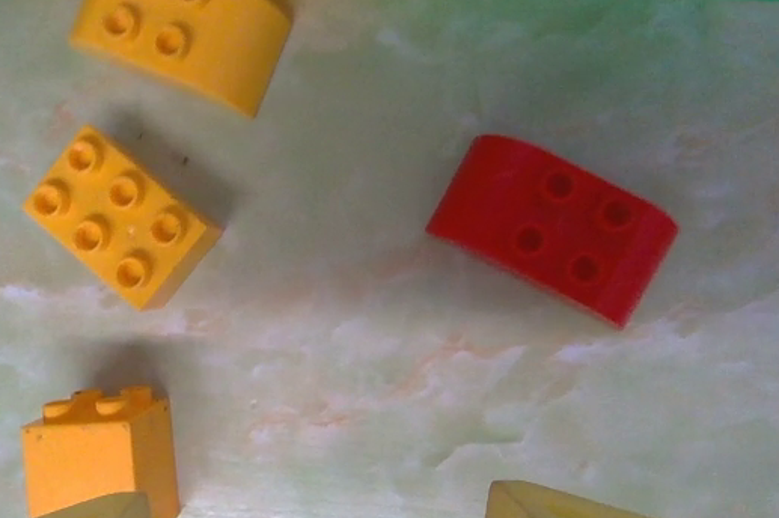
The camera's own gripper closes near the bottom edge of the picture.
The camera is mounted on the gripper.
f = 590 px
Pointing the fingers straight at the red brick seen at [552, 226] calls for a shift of 0.063 metres to the right and 0.021 metres up.
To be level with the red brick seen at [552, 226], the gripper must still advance 0.078 metres.
